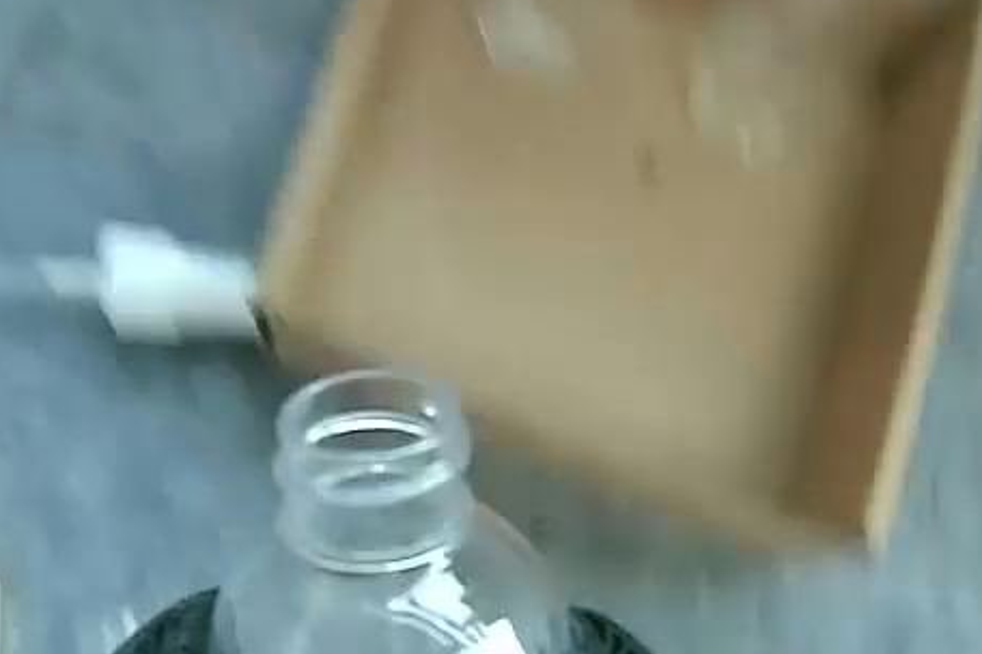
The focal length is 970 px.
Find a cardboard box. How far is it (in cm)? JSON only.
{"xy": [629, 297], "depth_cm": 27.6}
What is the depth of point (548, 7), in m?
0.29
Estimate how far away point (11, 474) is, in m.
0.26
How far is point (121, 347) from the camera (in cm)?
26.4
